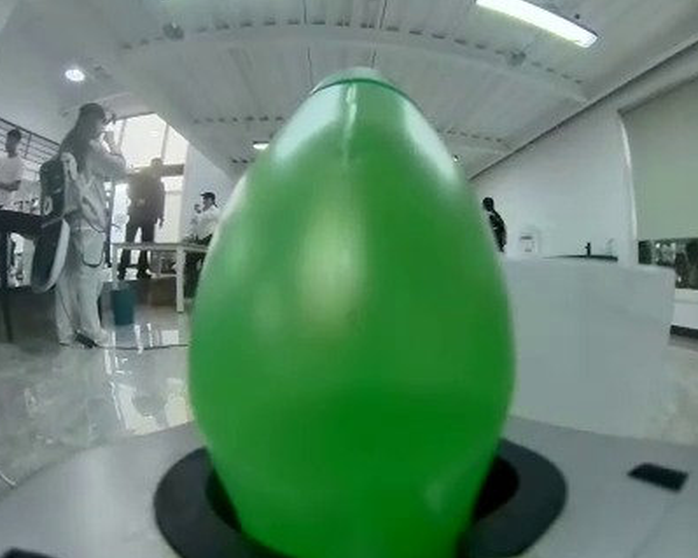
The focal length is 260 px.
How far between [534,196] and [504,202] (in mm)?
819

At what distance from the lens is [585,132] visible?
2.75m

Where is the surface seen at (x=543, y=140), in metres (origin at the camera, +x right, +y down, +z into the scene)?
(3.368, -2.380, 3.612)

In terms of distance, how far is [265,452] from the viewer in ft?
0.25

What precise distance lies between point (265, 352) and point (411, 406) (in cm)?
4.6

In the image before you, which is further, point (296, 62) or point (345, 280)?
point (296, 62)

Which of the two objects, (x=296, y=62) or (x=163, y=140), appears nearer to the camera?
(x=296, y=62)

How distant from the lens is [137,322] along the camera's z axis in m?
2.16

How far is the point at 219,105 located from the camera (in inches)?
137.08

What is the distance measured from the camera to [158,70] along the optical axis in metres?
2.44

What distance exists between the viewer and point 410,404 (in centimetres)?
7.2

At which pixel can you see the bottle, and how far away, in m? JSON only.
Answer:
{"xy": [354, 361], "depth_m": 0.073}

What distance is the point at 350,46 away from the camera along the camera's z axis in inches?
86.08

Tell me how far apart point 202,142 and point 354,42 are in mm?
3679

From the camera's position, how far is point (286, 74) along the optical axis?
286.2 centimetres

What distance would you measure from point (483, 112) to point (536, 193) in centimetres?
170.7

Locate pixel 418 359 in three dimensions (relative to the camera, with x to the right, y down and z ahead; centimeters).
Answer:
(2.0, 2.3, 7.3)

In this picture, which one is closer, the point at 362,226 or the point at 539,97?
the point at 362,226
